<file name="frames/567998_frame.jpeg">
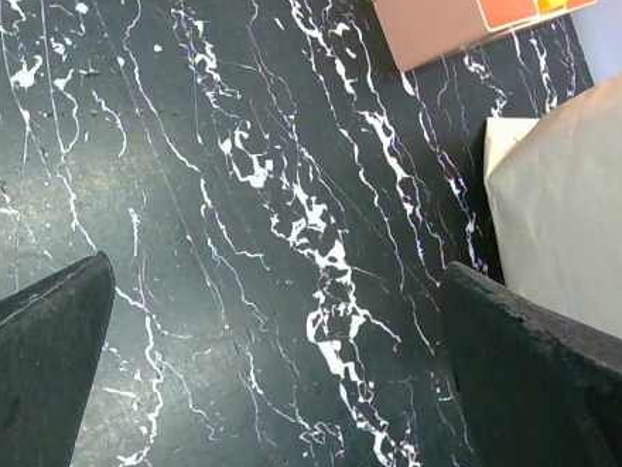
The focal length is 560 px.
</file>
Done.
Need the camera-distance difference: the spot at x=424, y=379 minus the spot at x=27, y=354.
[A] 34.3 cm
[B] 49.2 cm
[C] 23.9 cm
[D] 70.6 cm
[A] 34.3 cm
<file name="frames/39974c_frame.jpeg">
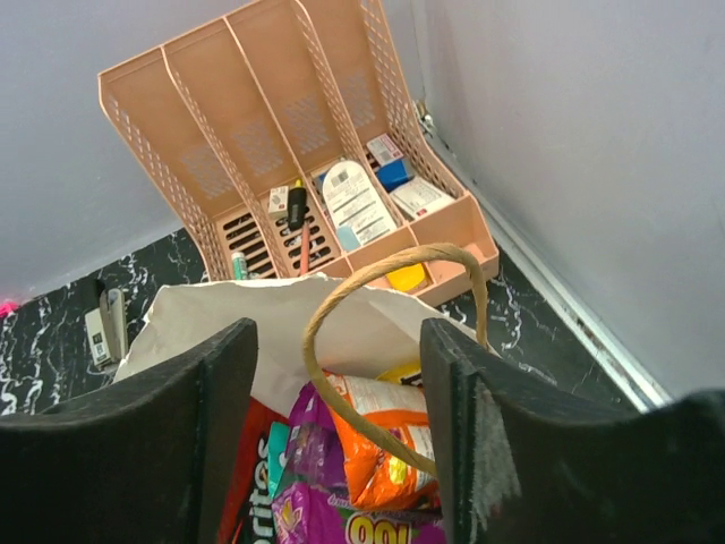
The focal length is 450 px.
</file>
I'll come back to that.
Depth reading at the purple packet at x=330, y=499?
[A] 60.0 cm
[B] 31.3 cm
[B] 31.3 cm
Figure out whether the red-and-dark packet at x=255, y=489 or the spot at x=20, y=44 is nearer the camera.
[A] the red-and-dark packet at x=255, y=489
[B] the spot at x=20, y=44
[A] the red-and-dark packet at x=255, y=489
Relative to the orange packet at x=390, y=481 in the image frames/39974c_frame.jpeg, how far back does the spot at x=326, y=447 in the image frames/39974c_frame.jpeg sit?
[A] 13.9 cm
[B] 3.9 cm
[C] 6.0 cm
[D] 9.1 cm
[C] 6.0 cm
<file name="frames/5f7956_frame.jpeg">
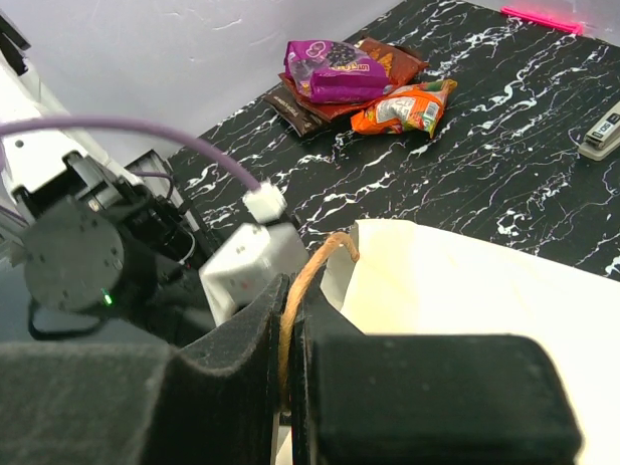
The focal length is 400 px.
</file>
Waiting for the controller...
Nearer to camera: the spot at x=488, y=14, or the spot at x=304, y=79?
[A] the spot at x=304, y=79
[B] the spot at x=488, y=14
[A] the spot at x=304, y=79
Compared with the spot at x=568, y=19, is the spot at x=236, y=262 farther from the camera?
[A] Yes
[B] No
[B] No
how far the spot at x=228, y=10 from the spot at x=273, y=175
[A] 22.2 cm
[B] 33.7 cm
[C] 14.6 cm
[B] 33.7 cm
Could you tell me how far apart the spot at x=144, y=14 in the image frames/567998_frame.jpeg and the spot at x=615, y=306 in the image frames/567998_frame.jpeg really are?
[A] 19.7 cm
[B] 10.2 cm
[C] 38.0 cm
[C] 38.0 cm
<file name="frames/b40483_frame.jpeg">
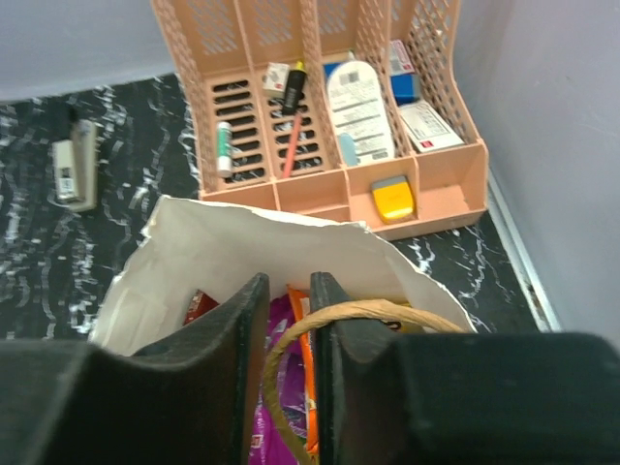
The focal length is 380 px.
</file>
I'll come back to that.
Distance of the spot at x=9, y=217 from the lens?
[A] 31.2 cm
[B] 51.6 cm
[B] 51.6 cm
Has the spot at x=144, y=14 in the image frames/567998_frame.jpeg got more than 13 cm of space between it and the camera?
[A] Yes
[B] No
[A] Yes
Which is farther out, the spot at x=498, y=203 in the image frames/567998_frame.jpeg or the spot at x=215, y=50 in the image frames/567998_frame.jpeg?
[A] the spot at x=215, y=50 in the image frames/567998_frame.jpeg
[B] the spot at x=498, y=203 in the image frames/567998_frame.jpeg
[B] the spot at x=498, y=203 in the image frames/567998_frame.jpeg
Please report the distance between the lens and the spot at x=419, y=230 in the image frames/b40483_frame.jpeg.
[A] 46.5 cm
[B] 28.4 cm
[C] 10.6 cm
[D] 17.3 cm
[A] 46.5 cm
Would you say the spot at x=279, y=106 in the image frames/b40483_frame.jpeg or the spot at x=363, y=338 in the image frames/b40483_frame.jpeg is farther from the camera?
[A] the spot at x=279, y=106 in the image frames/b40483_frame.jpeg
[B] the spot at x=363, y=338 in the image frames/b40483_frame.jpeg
[A] the spot at x=279, y=106 in the image frames/b40483_frame.jpeg
